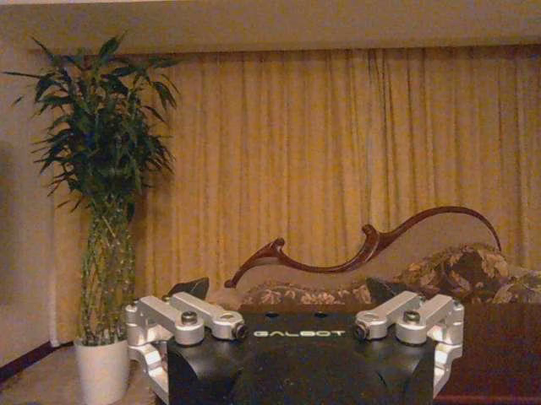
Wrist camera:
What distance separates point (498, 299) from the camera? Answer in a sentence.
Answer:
Its depth is about 1.61 m.
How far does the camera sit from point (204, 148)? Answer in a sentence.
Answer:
That's 2.64 m.
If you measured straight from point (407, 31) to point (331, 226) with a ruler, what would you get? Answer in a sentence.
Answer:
The distance is about 1.50 m.
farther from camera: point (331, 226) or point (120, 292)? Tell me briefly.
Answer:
Farther: point (331, 226)
